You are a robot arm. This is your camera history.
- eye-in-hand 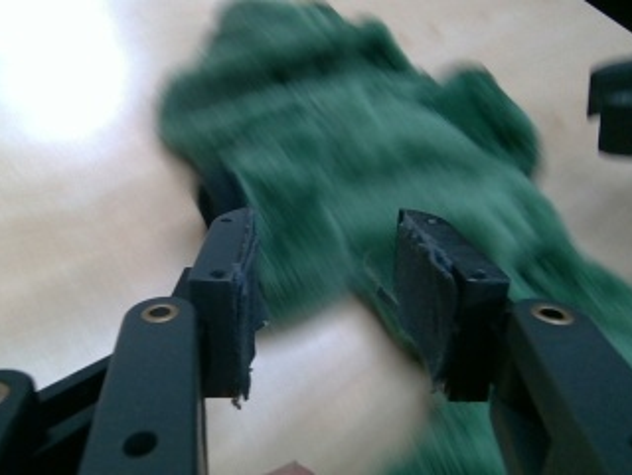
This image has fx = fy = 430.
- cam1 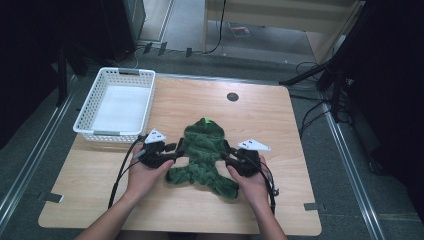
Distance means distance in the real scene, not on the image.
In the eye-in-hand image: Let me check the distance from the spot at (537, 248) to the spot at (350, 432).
That's roughly 101 millimetres.
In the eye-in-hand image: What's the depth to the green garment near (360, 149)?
I'd say 177 millimetres.
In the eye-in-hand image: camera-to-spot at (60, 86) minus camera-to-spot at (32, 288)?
Around 47 millimetres deeper.
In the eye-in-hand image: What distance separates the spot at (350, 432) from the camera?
Around 134 millimetres.
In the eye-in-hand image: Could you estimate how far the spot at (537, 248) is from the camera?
It's 172 millimetres away.
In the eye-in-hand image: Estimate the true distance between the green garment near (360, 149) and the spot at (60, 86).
130 millimetres or so.
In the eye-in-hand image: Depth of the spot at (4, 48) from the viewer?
176 millimetres from the camera.
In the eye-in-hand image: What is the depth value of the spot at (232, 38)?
Depth: 195 millimetres.
